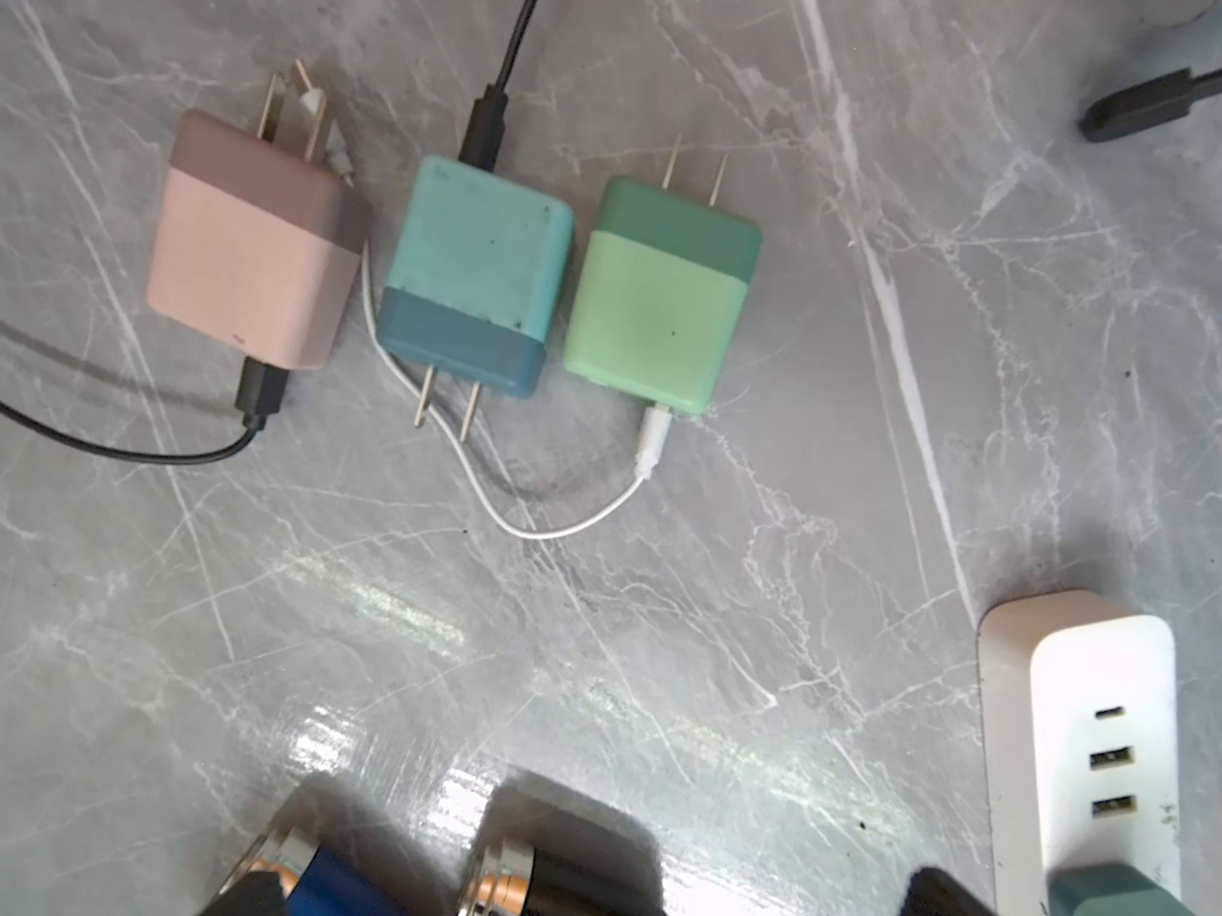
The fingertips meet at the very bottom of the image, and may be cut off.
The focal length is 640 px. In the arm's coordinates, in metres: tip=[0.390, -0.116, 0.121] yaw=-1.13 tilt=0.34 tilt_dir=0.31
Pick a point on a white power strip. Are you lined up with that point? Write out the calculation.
White power strip: at (1080, 680)
Spot straight below the gripper: (584, 665)
Gap right in the picture ≈ 0.137 m
Gap up in the picture ≈ 0.002 m
Picture right, in the arm's axes = (cos(yaw), sin(yaw)) = (cos(-1.13), sin(-1.13)) = (0.427, -0.904)
Picture up, in the arm's axes = (-sin(yaw), cos(yaw)) = (0.904, 0.427)
Move = gap right · picture right + gap up · picture up = 0.137 · (0.427, -0.904) + 0.002 · (0.904, 0.427) = (0.060, -0.123) m
Goal = tip + move = (0.390, -0.116) + (0.060, -0.123) = (0.450, -0.239) m
Length of the move = √(0.060² + (-0.123)²) = 0.137 m
Lined up (within 0.02 m)? 0.137 ≥ 0.02, so no
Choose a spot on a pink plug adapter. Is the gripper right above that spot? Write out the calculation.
Pink plug adapter: at (266, 223)
Spot straight below the gripper: (584, 665)
Gap right in the picture ≈ -0.075 m
Gap up in the picture ≈ 0.113 m
Picture right, in the arm's axes = (cos(yaw), sin(yaw)) = (cos(-1.13), sin(-1.13)) = (0.427, -0.904)
Picture up, in the arm's axes = (-sin(yaw), cos(yaw)) = (0.904, 0.427)
Move = gap right · picture right + gap up · picture up = -0.075 · (0.427, -0.904) + 0.113 · (0.904, 0.427) = (0.070, 0.116) m
Goal = tip + move = (0.390, -0.116) + (0.070, 0.116) = (0.460, 0.000) m
Length of the move = √(0.070² + 0.116²) = 0.135 m
Lined up (within 0.02 m)? 0.135 ≥ 0.02, so no
